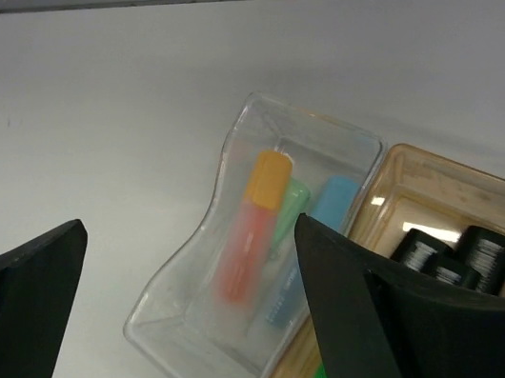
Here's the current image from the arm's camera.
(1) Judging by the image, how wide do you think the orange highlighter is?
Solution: 1.1 inches
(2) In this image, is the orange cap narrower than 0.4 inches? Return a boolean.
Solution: false
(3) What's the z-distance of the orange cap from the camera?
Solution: 9.2 inches
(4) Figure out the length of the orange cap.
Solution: 1.4 inches
